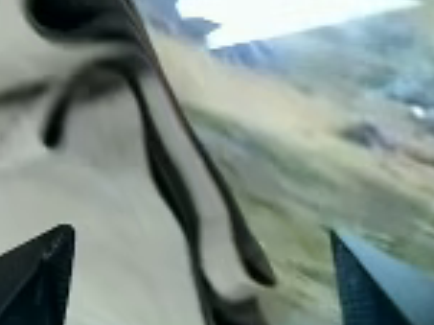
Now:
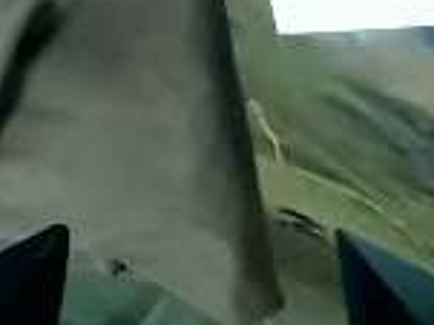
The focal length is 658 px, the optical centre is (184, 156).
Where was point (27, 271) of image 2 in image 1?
on the gripper
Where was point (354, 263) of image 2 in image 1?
on the gripper
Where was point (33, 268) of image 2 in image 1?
on the gripper
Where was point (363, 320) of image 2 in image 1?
on the gripper
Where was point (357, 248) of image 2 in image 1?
on the gripper
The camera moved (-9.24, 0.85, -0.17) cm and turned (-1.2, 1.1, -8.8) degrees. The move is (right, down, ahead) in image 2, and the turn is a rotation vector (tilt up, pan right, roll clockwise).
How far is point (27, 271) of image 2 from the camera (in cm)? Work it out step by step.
Match in image 1: it moves with the camera, so can't triangulate
Depth by eye ≈ 13.9 cm
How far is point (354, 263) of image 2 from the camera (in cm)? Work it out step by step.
Match in image 1: it moves with the camera, so can't triangulate
Depth by eye ≈ 14.9 cm
